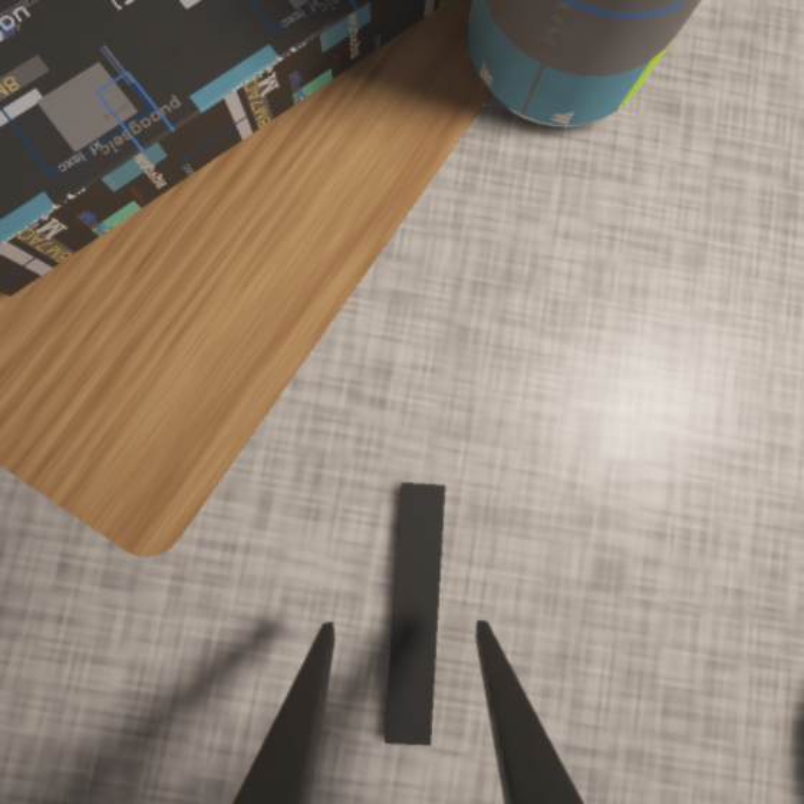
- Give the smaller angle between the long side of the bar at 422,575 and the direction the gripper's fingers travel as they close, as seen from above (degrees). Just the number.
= 85
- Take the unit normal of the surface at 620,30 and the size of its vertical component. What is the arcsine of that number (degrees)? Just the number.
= 0
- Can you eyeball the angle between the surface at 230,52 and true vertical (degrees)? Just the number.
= 90
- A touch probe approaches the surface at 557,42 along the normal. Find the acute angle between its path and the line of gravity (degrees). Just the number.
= 90
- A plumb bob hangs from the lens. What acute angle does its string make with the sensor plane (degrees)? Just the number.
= 83
